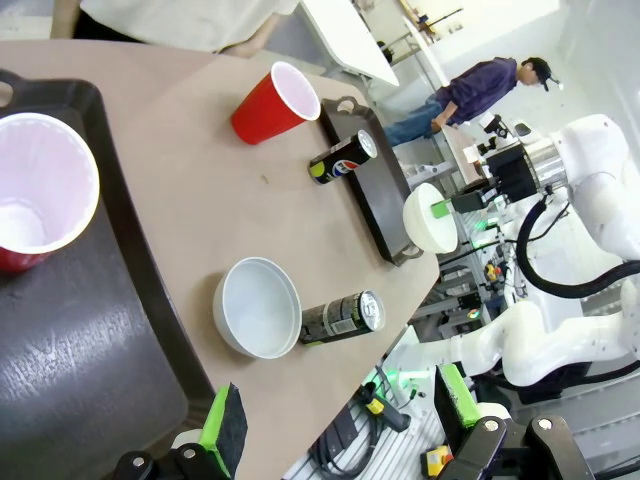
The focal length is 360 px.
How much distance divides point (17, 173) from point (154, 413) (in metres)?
0.247

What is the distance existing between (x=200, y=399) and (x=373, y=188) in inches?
23.59

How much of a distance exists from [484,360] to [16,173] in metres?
0.925

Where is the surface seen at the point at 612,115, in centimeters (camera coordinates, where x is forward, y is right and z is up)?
(267.5, 315.9, 139.1)

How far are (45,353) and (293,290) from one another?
0.289 m

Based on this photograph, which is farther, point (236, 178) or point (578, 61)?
point (578, 61)

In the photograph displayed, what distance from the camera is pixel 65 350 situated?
24.9 cm

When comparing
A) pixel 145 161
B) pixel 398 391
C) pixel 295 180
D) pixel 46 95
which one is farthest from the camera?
pixel 398 391

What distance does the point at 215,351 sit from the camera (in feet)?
1.264

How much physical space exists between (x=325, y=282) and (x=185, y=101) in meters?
0.346

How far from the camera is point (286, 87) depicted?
509 mm

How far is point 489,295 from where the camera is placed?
2203 mm

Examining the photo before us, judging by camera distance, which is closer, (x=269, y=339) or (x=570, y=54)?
(x=269, y=339)

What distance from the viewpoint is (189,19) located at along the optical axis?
461 mm

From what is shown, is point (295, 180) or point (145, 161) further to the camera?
point (295, 180)

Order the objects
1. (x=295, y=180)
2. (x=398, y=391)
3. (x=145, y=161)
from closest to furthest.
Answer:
(x=145, y=161)
(x=295, y=180)
(x=398, y=391)

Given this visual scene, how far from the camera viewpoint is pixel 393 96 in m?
3.174

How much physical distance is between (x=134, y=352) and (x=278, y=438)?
211mm

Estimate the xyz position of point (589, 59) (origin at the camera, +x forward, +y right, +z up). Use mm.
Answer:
(2645, 2947, 2000)

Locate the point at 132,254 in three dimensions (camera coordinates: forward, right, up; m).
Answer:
(0.326, -0.176, -0.007)

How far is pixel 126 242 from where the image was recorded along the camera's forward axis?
12.83 inches

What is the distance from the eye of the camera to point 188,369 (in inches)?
13.02

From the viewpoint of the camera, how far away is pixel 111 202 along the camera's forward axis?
32.4 cm
